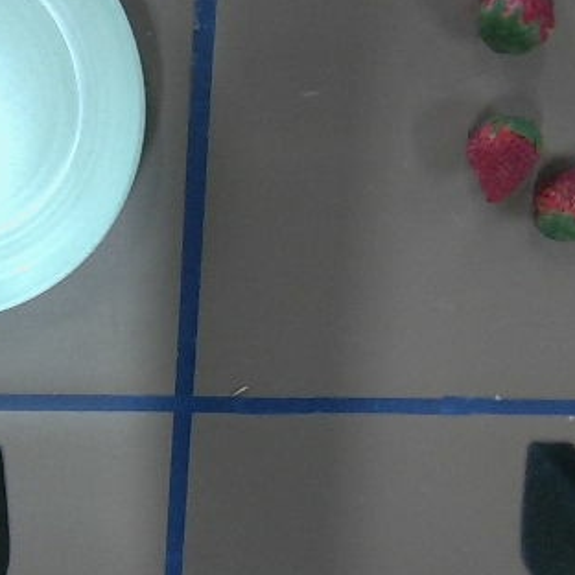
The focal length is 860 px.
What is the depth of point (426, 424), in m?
0.462
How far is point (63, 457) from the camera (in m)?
0.458
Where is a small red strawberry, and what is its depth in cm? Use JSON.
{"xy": [504, 146], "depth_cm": 38.2}
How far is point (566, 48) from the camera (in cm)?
39.4
